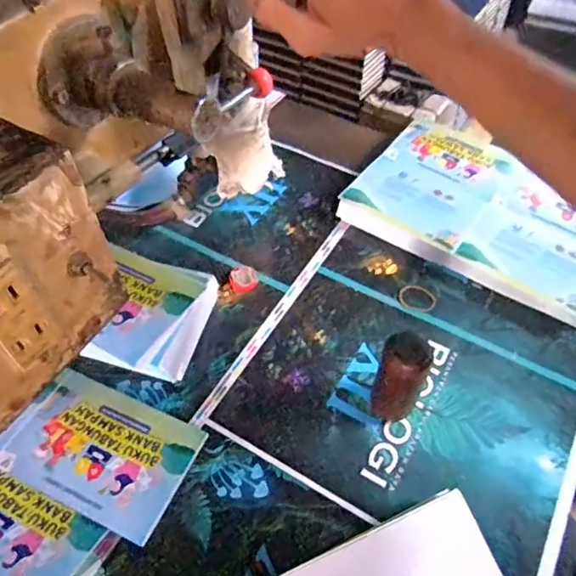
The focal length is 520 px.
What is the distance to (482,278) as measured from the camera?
1.935 ft

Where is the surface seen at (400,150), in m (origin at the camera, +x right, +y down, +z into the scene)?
(0.152, -0.186, 0.709)

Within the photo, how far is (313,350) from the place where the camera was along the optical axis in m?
0.550

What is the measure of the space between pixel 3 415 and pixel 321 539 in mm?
273

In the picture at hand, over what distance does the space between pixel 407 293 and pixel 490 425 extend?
0.170 meters

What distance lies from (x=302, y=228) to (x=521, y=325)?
0.279 m

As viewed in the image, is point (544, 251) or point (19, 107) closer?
point (19, 107)

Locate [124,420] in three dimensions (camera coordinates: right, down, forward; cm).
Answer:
(-15.4, 12.5, 49.5)

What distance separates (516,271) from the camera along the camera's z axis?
0.579m

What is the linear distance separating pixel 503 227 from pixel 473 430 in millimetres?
253

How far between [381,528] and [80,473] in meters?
0.262

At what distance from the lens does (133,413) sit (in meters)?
0.500

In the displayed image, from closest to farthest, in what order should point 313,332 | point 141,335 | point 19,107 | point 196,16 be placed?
point 19,107 < point 196,16 < point 141,335 < point 313,332

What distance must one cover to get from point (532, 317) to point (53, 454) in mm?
506

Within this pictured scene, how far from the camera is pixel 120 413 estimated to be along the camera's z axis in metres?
0.500

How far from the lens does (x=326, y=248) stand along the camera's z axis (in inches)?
25.33

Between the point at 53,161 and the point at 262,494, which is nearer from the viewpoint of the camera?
the point at 53,161

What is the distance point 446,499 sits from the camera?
1.423 ft

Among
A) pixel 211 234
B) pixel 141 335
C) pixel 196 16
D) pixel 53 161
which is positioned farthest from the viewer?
pixel 211 234

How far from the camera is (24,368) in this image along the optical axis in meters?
0.297

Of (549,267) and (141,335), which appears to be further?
(549,267)

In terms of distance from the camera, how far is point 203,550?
1.414 feet

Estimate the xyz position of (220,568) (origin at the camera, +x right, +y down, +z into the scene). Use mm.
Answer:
(-54, 226, 421)
